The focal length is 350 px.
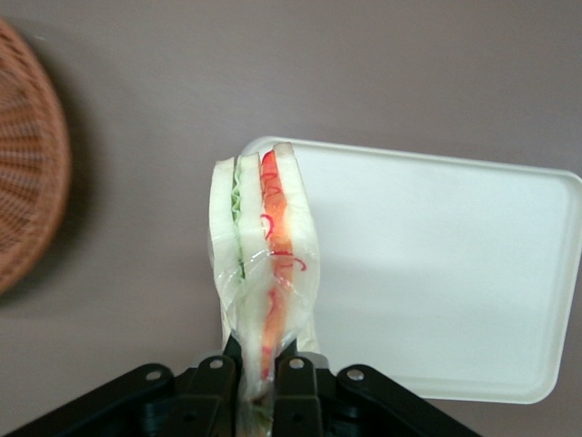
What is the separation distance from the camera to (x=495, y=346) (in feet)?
1.319

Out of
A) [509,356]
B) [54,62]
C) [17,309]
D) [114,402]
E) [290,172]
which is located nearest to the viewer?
[114,402]

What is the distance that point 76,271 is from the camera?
1.199 feet

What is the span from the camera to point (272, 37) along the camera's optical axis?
356 millimetres

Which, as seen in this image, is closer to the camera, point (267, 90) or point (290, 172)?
point (290, 172)

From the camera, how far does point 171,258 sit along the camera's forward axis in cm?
37.1

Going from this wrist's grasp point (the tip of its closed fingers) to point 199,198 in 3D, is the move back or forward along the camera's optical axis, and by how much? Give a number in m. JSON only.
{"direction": "forward", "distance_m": 0.204}

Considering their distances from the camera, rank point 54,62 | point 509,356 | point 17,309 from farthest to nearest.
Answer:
point 509,356, point 17,309, point 54,62

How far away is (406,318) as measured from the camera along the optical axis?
1.287 feet

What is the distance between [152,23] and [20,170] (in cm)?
19.2

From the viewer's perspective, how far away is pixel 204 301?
0.379 meters

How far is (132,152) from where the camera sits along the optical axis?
357mm

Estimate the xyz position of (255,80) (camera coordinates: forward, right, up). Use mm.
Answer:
(359, -39, 145)

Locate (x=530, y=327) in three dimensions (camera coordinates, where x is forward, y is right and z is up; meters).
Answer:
(0.403, 0.273, -0.119)

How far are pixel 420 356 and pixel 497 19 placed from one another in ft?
1.219

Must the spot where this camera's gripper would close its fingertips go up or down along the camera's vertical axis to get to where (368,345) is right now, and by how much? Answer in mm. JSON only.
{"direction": "down", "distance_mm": 84}

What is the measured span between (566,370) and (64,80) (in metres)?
0.631

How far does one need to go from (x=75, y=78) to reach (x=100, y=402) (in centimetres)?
35.4

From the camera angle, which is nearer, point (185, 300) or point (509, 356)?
point (185, 300)

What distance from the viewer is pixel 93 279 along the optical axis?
0.368 m

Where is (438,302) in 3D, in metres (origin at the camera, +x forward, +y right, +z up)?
(0.393, 0.162, -0.089)

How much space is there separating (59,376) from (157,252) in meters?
0.173

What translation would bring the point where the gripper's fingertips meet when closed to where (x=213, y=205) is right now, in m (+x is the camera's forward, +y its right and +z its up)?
(0.015, -0.029, 0.061)

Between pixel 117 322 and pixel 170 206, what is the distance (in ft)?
0.453

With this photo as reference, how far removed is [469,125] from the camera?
14.80 inches

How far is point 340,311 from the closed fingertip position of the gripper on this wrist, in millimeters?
237

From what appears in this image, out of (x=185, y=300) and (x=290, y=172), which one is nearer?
(x=290, y=172)
